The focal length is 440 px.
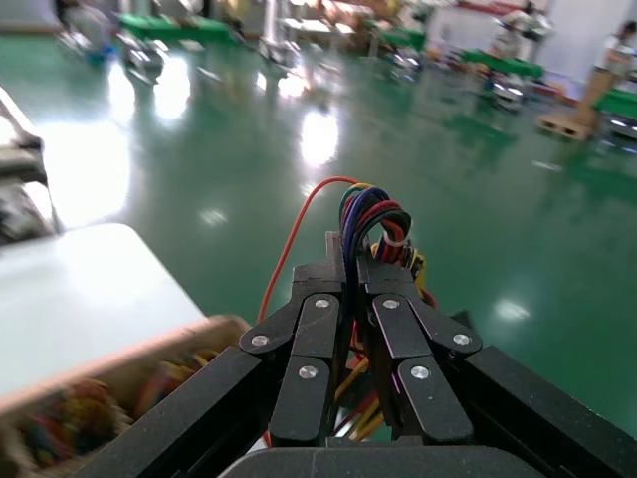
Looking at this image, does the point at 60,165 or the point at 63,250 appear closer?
the point at 63,250

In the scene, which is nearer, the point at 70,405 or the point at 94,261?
the point at 70,405

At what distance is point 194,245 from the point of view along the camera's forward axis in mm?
2630

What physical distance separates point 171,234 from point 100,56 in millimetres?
4508

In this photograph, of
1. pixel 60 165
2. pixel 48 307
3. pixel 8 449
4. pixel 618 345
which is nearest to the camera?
pixel 8 449

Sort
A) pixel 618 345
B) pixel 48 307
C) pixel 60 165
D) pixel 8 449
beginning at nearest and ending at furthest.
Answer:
pixel 8 449, pixel 48 307, pixel 618 345, pixel 60 165

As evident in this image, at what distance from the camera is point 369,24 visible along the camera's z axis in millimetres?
8085

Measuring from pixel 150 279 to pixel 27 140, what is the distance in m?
0.667

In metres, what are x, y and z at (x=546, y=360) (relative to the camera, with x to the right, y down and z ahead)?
(1.131, 0.605, 2.132)

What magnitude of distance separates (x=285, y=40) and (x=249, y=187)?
16.340 ft

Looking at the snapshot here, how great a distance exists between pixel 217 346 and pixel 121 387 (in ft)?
0.446

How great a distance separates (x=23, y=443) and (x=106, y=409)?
0.086 m

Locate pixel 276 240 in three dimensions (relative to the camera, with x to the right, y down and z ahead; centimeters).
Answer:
(-27.2, 1.1, 279.4)

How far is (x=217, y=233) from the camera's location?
2.762 meters

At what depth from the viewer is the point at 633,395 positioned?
78.03 inches

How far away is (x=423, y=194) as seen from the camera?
3.646 meters

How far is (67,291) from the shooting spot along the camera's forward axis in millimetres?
1033

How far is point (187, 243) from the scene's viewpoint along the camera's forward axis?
263.5 cm

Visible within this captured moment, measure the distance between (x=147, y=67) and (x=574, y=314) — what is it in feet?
18.810

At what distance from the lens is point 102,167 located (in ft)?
10.810

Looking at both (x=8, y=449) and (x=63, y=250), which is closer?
(x=8, y=449)

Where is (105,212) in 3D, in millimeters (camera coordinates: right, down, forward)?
(-1379, -169, 2793)

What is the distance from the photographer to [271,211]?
310.2cm
